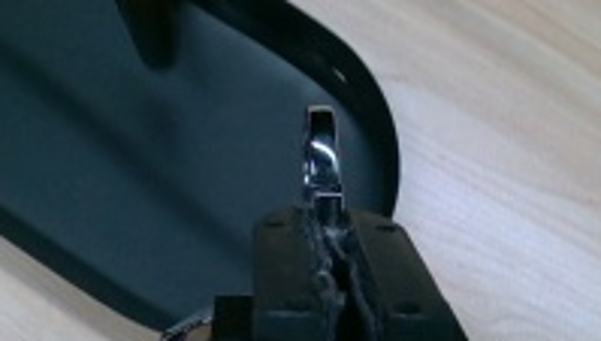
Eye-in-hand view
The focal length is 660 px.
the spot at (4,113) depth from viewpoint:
30.9 cm.
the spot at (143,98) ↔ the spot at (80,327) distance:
11.1 cm.
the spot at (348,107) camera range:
31.9 cm.
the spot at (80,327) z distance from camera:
28.4 cm.
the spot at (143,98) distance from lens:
31.5 cm.
